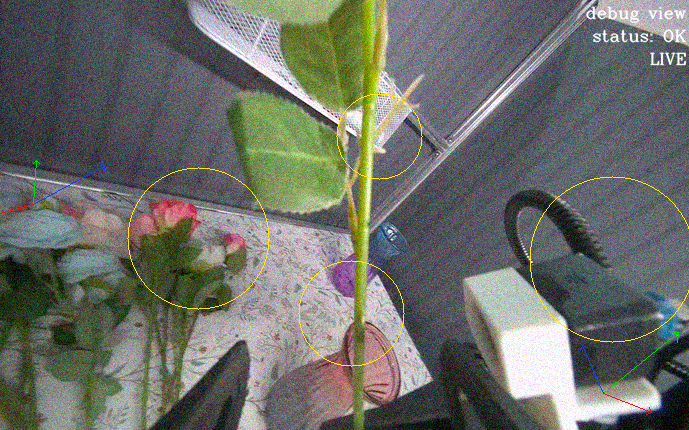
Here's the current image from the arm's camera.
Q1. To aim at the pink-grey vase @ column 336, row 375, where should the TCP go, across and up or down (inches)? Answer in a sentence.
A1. Aiming the tool tip at the pink-grey vase @ column 336, row 375 without moving forward requires 0 in to the left and 9 in down.

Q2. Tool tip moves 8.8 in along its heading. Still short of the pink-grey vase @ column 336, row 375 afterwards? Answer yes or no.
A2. No

